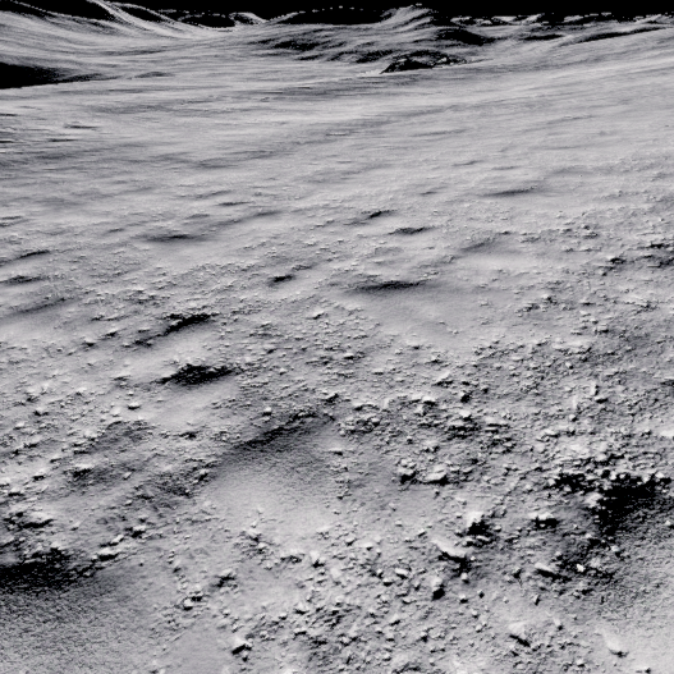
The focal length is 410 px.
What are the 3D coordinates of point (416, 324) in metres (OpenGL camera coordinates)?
(0.79, 0.11, -4.19)

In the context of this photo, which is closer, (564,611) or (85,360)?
(564,611)

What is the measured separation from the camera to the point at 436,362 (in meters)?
3.66

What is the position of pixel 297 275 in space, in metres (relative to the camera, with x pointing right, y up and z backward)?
(-0.53, 0.78, -5.39)

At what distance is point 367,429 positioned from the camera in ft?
10.00

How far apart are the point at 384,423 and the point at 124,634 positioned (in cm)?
203

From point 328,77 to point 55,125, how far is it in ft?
238

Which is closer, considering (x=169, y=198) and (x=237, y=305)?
(x=237, y=305)

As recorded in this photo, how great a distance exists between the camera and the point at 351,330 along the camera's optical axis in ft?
13.7

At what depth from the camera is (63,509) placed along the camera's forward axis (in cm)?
257

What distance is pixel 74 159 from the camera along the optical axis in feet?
42.8

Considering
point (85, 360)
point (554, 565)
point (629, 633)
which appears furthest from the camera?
point (85, 360)

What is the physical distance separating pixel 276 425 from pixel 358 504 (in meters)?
0.94

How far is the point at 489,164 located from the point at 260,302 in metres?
7.28

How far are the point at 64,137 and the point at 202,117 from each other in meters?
7.20

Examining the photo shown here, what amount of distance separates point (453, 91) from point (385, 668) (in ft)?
113

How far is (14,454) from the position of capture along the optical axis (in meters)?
3.01

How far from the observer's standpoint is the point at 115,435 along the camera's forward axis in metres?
3.14

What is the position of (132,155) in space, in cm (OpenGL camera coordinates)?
(-667, 585, -1339)

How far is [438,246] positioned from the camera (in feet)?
19.2

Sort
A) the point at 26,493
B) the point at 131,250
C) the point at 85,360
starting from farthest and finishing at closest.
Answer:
the point at 131,250
the point at 85,360
the point at 26,493

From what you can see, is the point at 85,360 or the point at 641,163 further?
the point at 641,163

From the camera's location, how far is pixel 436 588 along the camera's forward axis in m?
2.08
